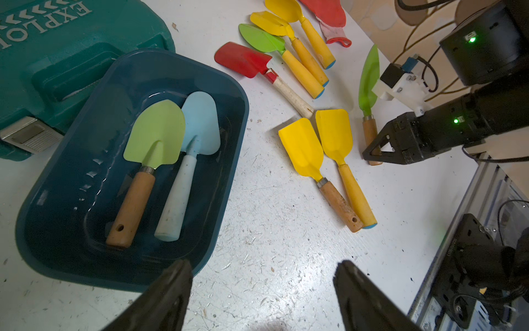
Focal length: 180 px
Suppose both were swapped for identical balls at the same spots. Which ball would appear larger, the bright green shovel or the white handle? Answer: the white handle
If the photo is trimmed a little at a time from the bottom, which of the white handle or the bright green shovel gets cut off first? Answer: the white handle
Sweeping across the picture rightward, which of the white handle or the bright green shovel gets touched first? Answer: the white handle
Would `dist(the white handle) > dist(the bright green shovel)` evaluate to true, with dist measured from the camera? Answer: no
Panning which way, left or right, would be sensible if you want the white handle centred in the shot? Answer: left
